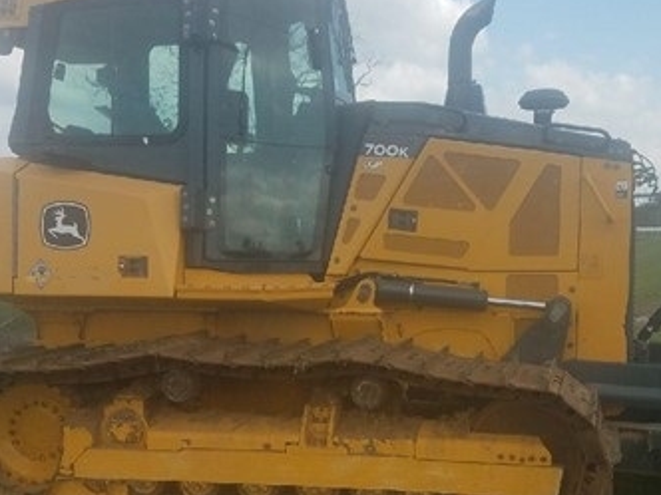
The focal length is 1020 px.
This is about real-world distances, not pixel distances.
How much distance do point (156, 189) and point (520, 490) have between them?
259 centimetres

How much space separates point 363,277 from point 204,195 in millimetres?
1015

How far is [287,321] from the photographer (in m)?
6.10

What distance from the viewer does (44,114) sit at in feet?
20.1

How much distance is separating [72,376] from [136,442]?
0.52 m

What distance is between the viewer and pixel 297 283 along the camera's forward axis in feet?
19.1

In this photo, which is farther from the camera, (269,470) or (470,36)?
(470,36)

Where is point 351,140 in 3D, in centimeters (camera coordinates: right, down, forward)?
(13, -63, 603)

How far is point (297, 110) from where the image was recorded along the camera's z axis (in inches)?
235

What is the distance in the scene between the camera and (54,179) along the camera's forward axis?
5934mm

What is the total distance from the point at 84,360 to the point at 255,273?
105 cm

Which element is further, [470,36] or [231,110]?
[470,36]

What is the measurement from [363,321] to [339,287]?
0.24 meters

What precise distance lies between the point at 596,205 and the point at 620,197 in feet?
0.52

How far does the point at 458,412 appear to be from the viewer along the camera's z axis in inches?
218

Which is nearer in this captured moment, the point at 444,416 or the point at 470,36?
the point at 444,416

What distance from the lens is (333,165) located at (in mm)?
5992

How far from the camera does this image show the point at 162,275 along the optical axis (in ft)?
18.6

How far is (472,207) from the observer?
5970 mm

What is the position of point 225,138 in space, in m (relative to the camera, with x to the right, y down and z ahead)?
(-0.58, -0.61, 5.82)

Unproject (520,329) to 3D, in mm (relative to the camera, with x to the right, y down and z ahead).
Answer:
(1134, 485, 5989)
